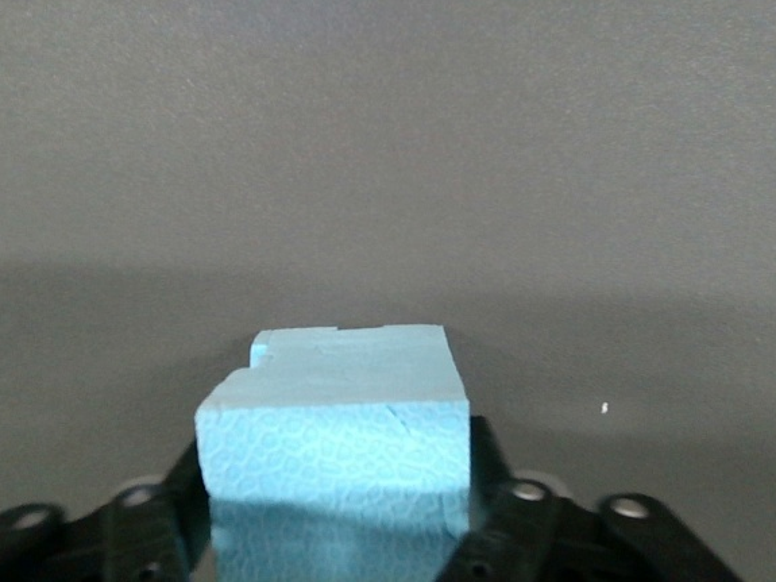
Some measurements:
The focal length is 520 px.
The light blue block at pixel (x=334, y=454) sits 5 cm from the gripper's fingertips.
